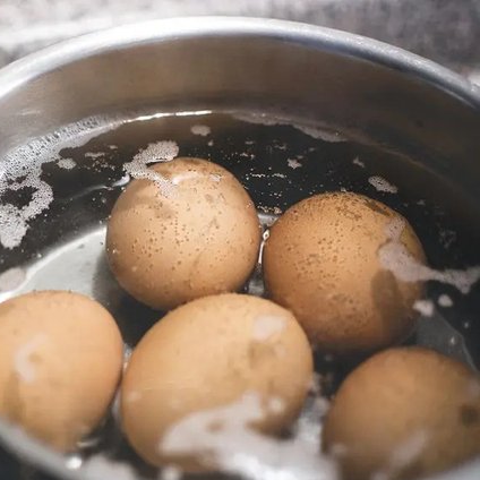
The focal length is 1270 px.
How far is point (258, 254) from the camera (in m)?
0.394
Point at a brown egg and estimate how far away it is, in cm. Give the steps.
Position in the image: (214, 369)
Endpoints: (121, 412), (302, 331)
Size in pixels = sqrt((302 - 121)^2 + (412 - 331)^2) = 198 px
Physical size ≈ 5.3 cm
Depth = focal length * physical size / size in pixels = 1270 * 5.3 / 198 = 34.0 cm
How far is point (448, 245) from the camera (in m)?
0.407
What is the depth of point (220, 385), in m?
0.331
